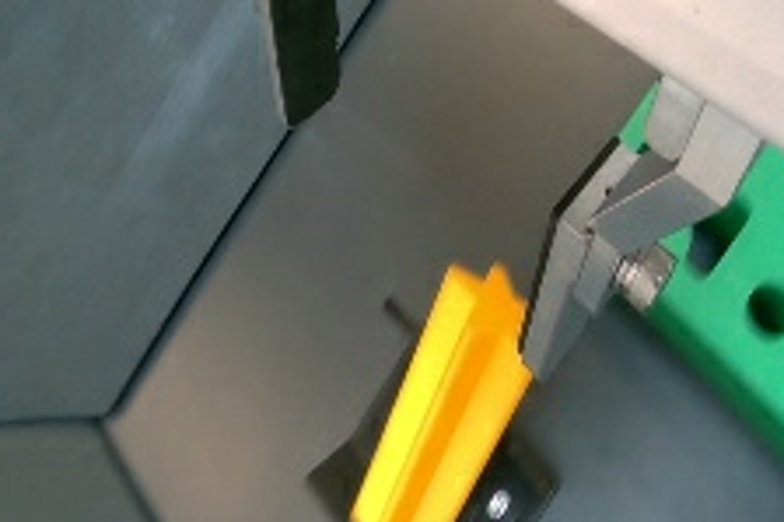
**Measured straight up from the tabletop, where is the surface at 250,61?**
1.5 in

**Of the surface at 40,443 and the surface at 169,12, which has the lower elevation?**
the surface at 40,443

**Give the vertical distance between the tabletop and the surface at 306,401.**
0.0 in

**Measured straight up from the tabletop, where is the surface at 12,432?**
1.6 in

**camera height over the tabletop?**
14.4 in

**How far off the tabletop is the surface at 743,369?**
1.9 in

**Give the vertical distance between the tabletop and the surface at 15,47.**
4.8 in

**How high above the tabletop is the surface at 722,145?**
10.8 in

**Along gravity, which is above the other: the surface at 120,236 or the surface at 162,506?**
the surface at 120,236

